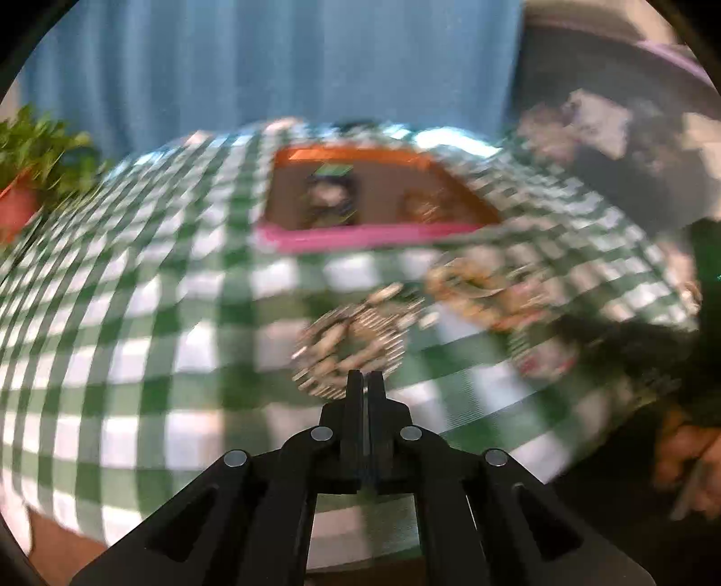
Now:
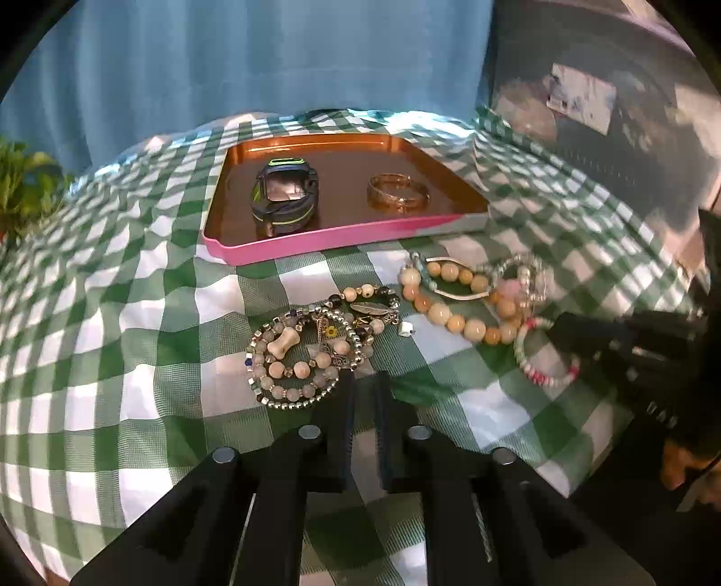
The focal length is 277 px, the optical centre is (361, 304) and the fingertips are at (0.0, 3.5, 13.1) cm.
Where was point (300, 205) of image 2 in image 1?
[342, 210]
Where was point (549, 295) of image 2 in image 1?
[552, 300]
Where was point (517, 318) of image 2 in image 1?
[522, 313]
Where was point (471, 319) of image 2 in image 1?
[483, 310]
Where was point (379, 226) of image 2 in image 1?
[410, 232]
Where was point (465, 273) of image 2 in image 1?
[480, 275]
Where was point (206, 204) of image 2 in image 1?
[254, 201]
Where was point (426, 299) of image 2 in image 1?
[448, 292]
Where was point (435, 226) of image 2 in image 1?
[457, 234]
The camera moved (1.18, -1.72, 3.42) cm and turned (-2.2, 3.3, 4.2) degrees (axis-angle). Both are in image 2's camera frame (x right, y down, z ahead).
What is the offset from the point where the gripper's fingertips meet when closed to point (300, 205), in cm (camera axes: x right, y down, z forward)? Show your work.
Same point in image 1: (342, 210)
Lens distortion: too large to triangulate
Estimated depth ≈ 19.4 cm
Right of the camera ≈ -4.5 cm
Down from the camera ≈ -7.4 cm
Offset = (right, down, depth) - fingertips = (-4.5, -7.4, 19.4) - (0.0, 3.5, 13.1) = (-4.5, -10.9, 6.3) cm
Would the fingertips close on that exact spot? no
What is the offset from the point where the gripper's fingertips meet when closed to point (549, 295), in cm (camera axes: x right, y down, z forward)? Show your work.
Same point in image 1: (552, 300)
Lens distortion: too large to triangulate
Estimated depth ≈ 18.1 cm
Right of the camera ≈ 14.7 cm
Down from the camera ≈ -0.7 cm
Offset = (right, down, depth) - fingertips = (14.7, -0.7, 18.1) - (0.0, 3.5, 13.1) = (14.7, -4.2, 5.0) cm
Would the fingertips close on that exact spot? no
